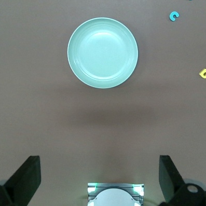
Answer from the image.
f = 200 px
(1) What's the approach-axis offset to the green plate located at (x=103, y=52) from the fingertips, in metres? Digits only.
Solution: 0.426
